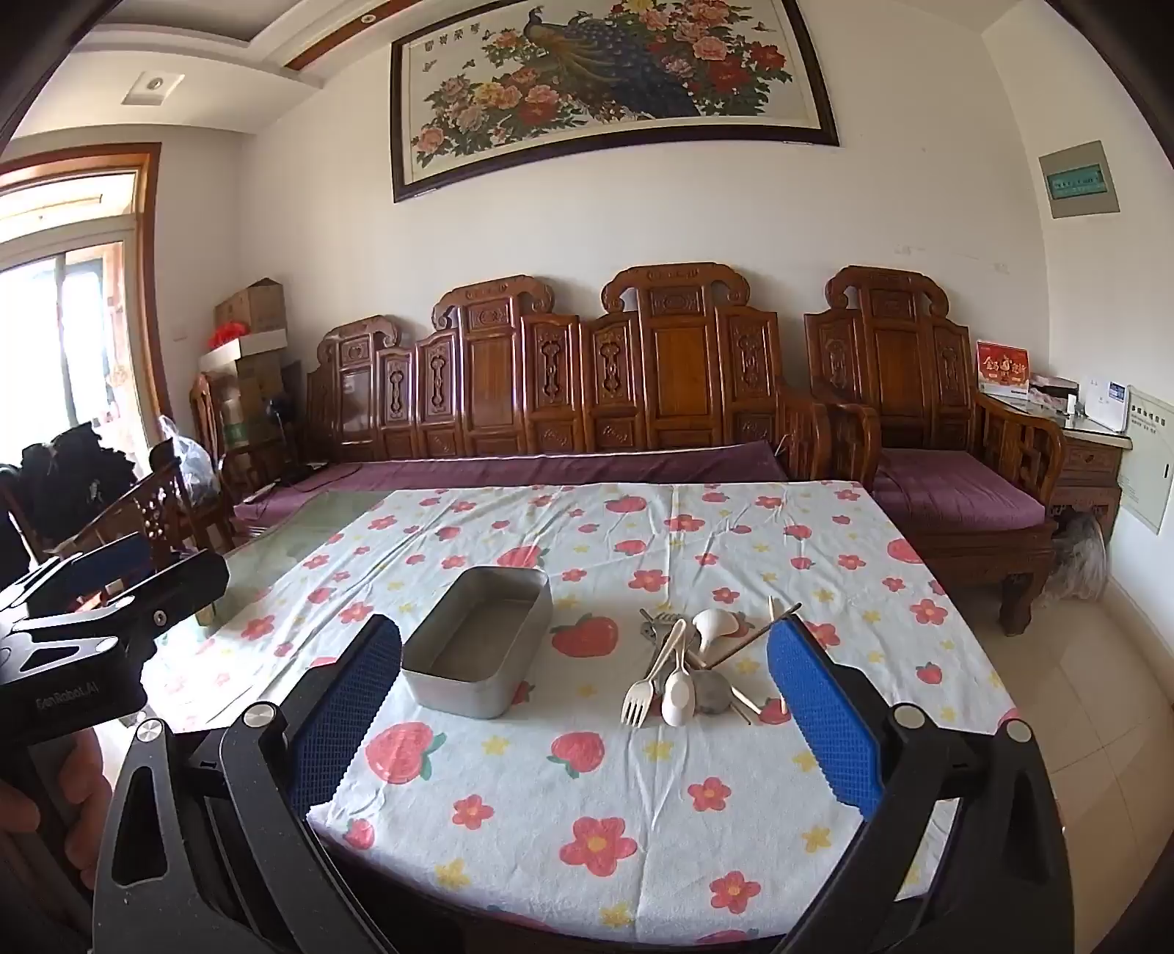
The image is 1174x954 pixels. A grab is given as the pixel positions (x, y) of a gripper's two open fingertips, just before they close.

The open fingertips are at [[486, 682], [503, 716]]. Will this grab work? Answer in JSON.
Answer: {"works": true}

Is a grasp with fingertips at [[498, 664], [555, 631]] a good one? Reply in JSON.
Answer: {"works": true}

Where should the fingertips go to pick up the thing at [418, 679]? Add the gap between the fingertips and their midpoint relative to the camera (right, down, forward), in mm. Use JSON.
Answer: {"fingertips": [[501, 653], [537, 681]], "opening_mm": 62, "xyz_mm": [-68, 178, 443]}

